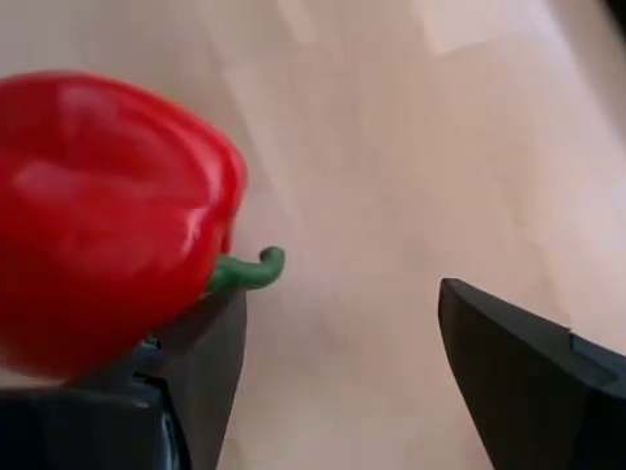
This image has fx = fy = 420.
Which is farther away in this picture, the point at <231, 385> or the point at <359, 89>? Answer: The point at <359, 89>.
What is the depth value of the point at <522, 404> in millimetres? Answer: About 73 mm.
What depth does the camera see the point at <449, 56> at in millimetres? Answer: About 198 mm.
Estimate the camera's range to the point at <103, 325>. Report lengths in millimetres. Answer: About 87 mm.
